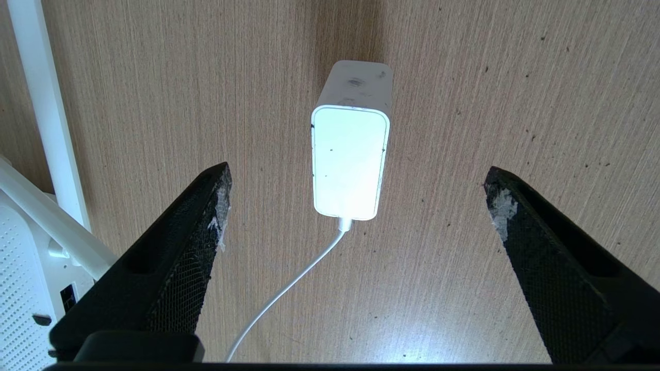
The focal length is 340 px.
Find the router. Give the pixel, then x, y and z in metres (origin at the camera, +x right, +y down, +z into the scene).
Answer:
(20, 288), at (-0.204, 0.065, 0.218)

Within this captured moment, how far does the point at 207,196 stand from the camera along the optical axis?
98 mm

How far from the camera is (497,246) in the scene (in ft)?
0.643

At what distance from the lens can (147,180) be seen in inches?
8.43

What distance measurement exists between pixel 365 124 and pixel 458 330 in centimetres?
17.3

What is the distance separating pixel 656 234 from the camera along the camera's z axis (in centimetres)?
17.9

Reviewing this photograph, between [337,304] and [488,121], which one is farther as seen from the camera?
[337,304]

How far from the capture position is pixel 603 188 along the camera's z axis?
173 millimetres

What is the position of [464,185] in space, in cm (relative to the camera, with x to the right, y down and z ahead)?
(7.4, -0.3, 18.4)

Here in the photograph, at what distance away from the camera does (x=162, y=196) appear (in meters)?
0.217

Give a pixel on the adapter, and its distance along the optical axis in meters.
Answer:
[352, 155], 0.132 meters

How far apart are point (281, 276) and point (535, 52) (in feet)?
0.636

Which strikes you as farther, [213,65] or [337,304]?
[337,304]

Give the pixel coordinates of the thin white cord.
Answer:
[289, 288]

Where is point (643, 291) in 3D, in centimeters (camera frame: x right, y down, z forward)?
(7.0, 2.3, 7.4)

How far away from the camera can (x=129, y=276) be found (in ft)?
0.236

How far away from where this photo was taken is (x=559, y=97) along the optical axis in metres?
0.161

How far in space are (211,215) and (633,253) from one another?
223 mm

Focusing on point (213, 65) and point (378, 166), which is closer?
point (378, 166)

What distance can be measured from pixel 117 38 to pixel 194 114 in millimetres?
57
